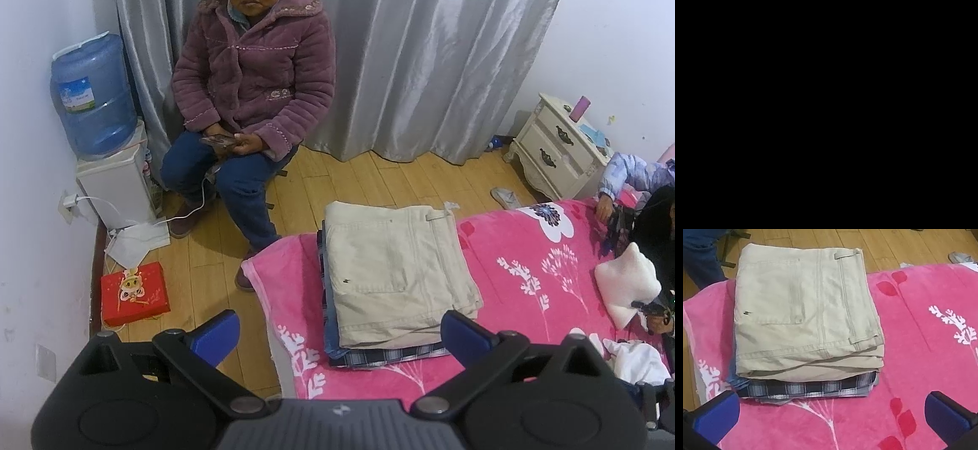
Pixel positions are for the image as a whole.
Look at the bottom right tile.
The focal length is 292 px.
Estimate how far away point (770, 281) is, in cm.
48.5
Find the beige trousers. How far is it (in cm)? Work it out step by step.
Pixel: (804, 318)
Edge pixels: (733, 311), (879, 317)
Size in the image = sqrt((879 - 733)**2 + (317 - 311)**2) = 146 px
Physical size ~ 23.6 cm
Depth = focal length * physical size / size in the image = 292 * 23.6 / 146 = 47.2 cm
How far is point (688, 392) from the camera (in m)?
0.838
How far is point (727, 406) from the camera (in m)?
0.116
